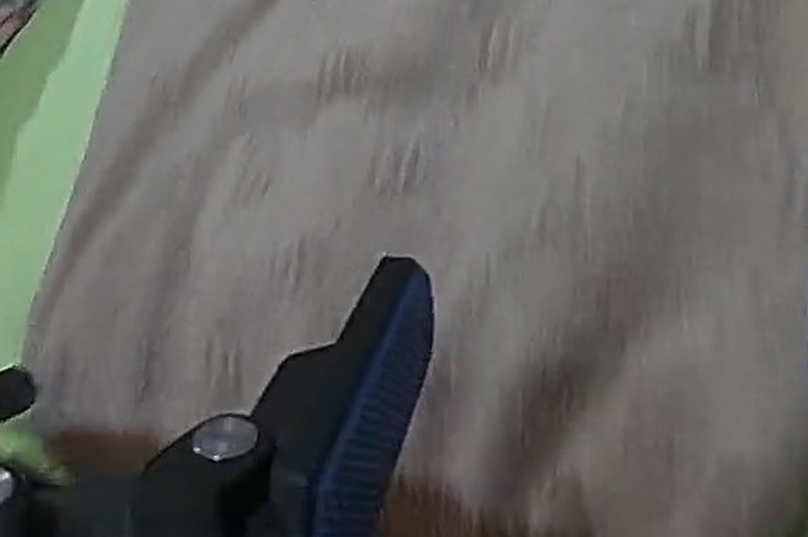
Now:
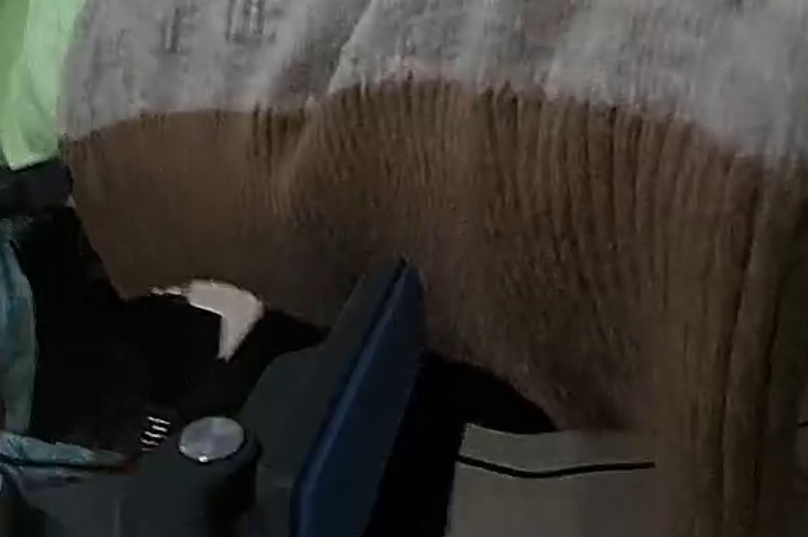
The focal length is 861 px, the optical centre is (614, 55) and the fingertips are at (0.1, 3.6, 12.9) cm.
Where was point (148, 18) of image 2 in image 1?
[117, 348]
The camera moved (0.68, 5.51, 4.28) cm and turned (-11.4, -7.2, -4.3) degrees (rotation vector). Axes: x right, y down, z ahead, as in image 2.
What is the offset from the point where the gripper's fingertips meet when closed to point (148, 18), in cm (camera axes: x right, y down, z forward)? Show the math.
Same point in image 1: (117, 348)
Lens distortion: too large to triangulate
Depth ≈ 29.3 cm
Right of the camera ≈ -17.8 cm
Down from the camera ≈ -1.4 cm
From the fingertips = (right, down, depth) - fingertips = (-17.8, -1.4, 29.3) - (0.1, 3.6, 12.9) = (-17.9, -5.0, 16.4) cm
Between the fingers? no
